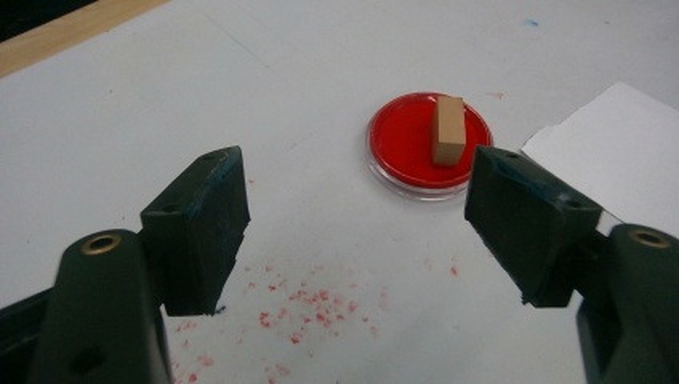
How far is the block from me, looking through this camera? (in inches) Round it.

8 in

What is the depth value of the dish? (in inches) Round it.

9 in

